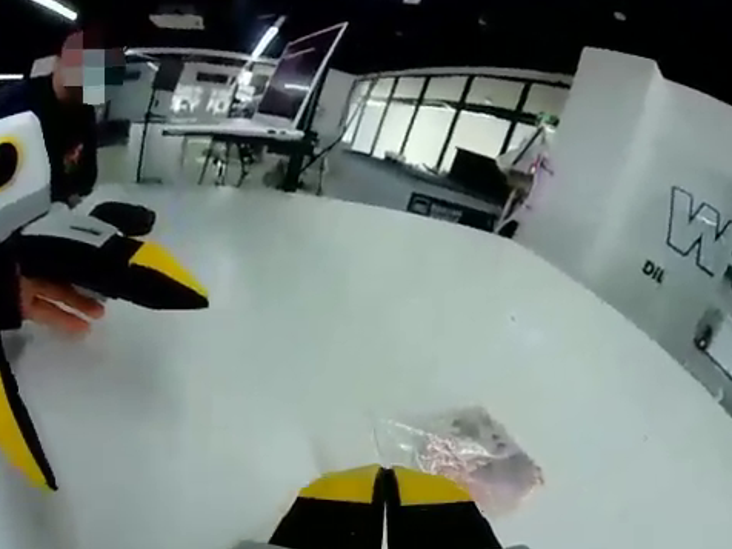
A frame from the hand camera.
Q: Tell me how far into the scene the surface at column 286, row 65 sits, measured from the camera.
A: 69.2cm.
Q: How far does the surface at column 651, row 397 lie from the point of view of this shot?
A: 34.1cm.
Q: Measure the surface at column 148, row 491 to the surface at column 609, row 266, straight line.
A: 293.4cm.
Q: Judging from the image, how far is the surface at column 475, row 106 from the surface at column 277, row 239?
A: 456.2cm.
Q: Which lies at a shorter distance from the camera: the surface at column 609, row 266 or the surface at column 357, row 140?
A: The surface at column 609, row 266.
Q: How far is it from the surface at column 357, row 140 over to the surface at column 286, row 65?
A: 515.2cm.
